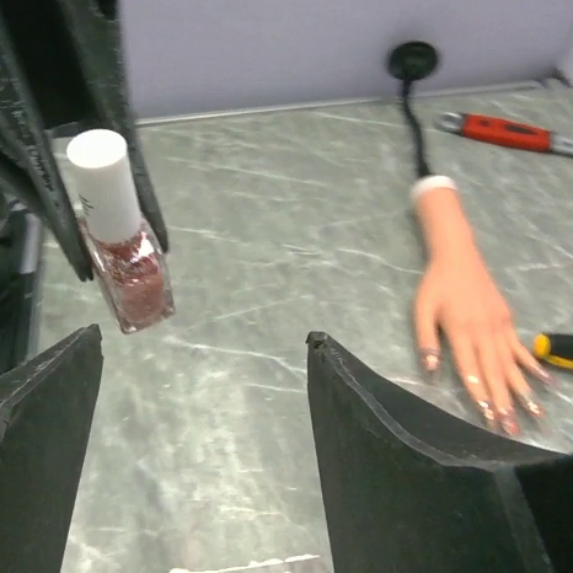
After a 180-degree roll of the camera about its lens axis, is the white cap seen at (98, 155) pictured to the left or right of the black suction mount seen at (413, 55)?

right

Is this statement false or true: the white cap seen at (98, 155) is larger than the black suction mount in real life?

false

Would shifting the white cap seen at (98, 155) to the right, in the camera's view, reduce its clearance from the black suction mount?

yes

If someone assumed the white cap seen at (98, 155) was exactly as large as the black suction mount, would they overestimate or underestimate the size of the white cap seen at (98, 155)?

overestimate

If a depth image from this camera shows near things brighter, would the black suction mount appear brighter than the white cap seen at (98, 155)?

no

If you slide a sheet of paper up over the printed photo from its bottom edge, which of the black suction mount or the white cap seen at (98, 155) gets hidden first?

the white cap

